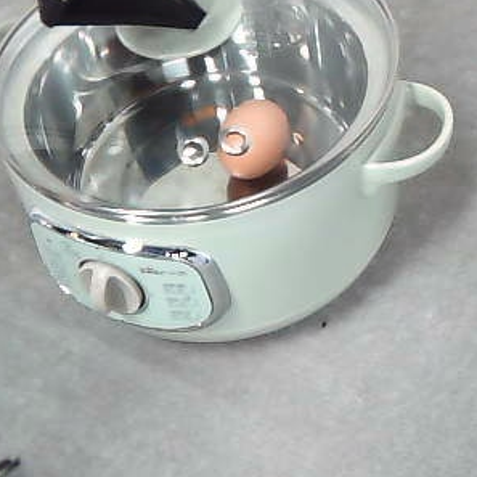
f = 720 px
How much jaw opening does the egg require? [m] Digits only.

0.048

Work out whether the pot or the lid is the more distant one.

lid

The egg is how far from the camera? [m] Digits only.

0.431

